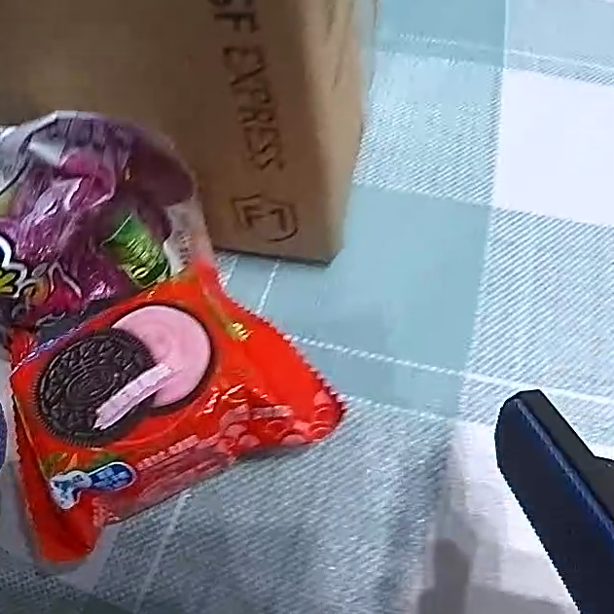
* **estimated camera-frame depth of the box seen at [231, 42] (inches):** 5.3
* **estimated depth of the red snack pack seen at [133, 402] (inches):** 5.8
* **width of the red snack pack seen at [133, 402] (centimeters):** 5.6
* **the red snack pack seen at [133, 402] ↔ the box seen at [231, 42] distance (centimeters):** 9.3
